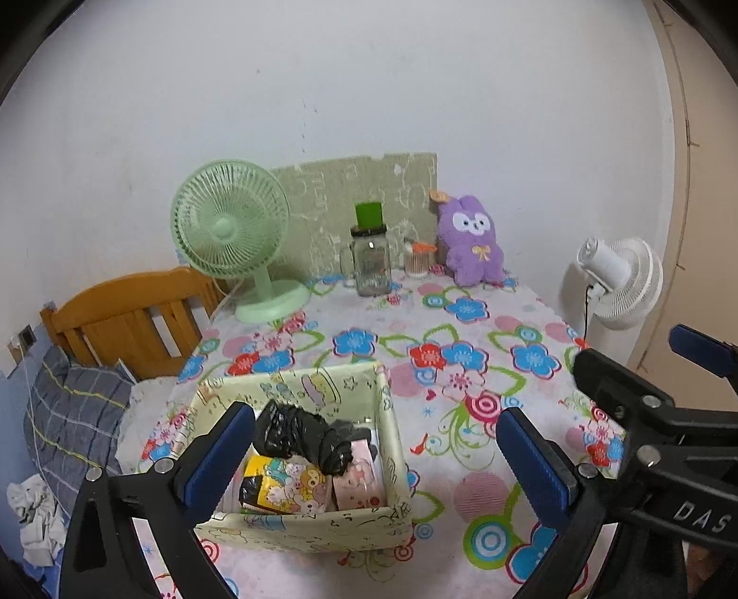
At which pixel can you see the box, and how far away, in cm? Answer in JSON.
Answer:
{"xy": [302, 523], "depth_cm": 13.7}

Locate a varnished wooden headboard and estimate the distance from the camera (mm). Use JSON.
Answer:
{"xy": [130, 318], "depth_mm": 672}

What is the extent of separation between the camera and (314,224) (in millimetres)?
665

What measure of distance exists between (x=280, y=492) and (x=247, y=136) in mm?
671

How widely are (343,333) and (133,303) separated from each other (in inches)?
26.58

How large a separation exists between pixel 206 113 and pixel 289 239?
0.394 m

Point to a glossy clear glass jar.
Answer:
(371, 268)

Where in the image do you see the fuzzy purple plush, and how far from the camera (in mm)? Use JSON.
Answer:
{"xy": [472, 240], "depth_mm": 587}

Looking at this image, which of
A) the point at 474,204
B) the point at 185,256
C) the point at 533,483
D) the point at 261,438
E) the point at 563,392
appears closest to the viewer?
the point at 533,483

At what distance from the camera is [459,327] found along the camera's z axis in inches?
18.68

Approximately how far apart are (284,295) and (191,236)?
0.242 meters

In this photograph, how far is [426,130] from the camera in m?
0.581

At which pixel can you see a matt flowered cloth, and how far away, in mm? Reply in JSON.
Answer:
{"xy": [465, 332], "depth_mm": 461}

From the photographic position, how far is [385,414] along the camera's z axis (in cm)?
21.9

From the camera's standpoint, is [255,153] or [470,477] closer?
[470,477]

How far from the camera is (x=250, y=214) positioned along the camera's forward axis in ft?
1.391

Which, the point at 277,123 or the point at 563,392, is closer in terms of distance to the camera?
the point at 563,392

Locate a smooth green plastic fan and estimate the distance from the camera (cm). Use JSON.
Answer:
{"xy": [231, 238], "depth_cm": 43.0}

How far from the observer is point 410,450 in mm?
281

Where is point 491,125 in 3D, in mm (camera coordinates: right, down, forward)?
(297, -436, 577)

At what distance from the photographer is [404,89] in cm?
53.0

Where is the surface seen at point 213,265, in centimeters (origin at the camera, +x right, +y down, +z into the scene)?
(-27.0, -6.4, 45.3)

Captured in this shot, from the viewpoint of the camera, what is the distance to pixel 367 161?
609 millimetres
